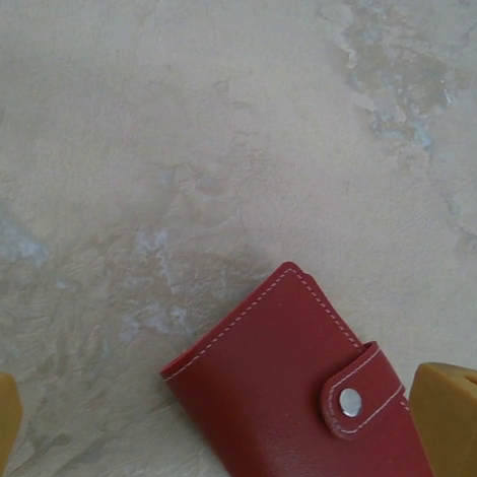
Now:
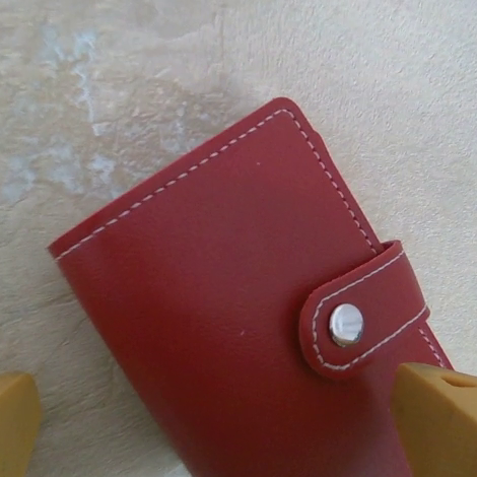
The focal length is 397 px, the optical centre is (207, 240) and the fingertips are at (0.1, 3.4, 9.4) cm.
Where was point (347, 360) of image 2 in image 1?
[355, 426]
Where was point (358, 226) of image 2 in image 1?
[347, 336]
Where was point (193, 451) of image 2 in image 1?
out of view
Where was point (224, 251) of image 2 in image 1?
[268, 362]
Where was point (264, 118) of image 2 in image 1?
[279, 276]
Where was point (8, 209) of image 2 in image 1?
[124, 348]
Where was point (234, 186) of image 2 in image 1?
[268, 321]
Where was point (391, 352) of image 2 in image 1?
[383, 419]
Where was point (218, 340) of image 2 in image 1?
[272, 420]
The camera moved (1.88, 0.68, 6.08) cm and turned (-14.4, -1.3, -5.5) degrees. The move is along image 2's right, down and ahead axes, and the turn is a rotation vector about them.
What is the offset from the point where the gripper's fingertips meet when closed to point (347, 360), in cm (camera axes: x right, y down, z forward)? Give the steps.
Same point in image 1: (355, 426)
Lens distortion: small, but there's too little parallax to triangulate reliably
Depth: about 9.1 cm
Right of the camera = (x - centre x) * depth / focal length = (347 - 207) * 9.1 / 397 = 3.2 cm
Down from the camera = (y - centre y) * depth / focal length = (360 - 240) * 9.1 / 397 = 2.8 cm
From the fingertips = (right, down, depth) - fingertips = (3.2, 2.8, 9.1) - (0.1, 3.4, 9.4) = (3.1, -0.6, -0.3) cm
Between the fingers? maybe
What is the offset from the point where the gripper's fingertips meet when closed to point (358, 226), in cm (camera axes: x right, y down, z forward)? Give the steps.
Same point in image 1: (347, 336)
Lens distortion: small
Without the rotation = (347, 336) rotated by (14.4, 1.3, 5.5) degrees = (348, 248)
Disparity in y = 248 - 226 = 22 px
Pixels from centre = 248 - 240 = 8 px
Depth = (focal length * move down - pixels from centre * move ahead) / disparity = (397 * 0.68 - 8 * 6.08) / 22 = (269.96 - 48.64) / 22 = 221.32 / 22 = 10.1 cm
Right of the camera = (x - centre x) * depth / focal length = (358 - 207) * 10.1 / 397 = 3.8 cm
Down from the camera = (y - centre y) * depth / focal length = (226 - 240) * 10.1 / 397 = -0.4 cm
From the fingertips = (right, down, depth) - fingertips = (3.8, -0.4, 10.1) - (0.1, 3.4, 9.4) = (3.7, -3.8, 0.7) cm
Between the fingers? no
